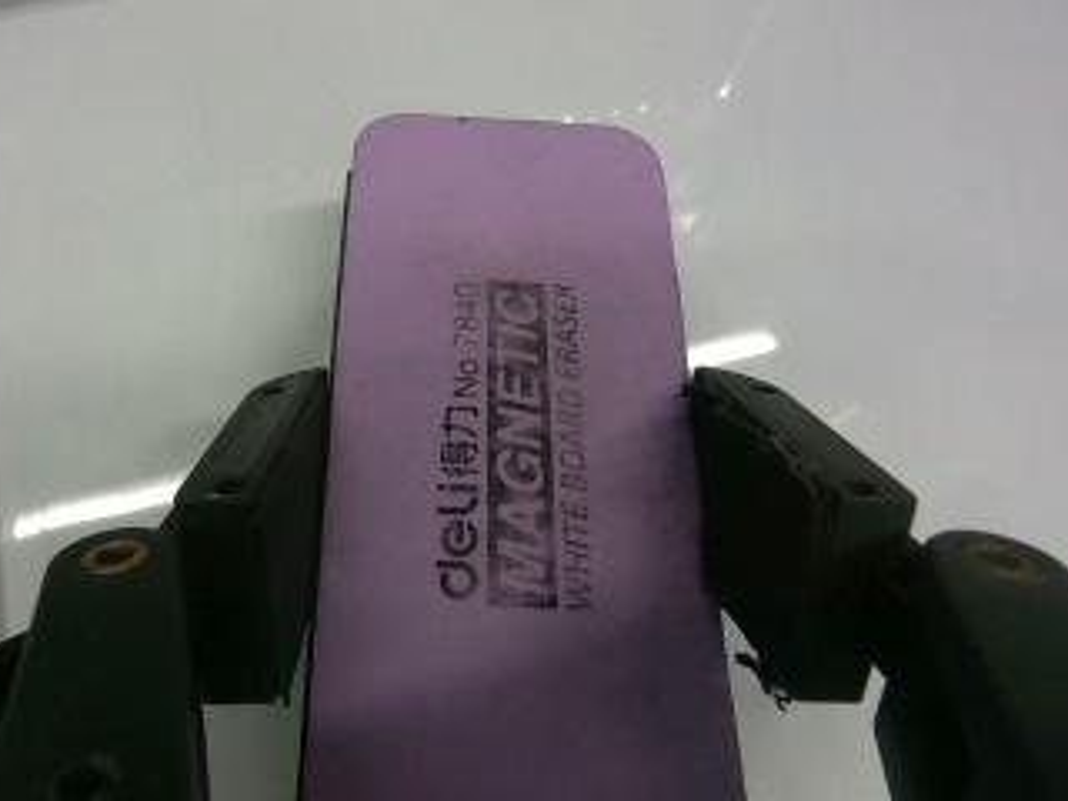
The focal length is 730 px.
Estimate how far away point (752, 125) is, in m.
0.165
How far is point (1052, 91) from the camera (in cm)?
17.3
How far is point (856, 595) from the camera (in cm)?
6.8
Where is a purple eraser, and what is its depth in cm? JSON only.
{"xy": [522, 679], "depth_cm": 7.8}
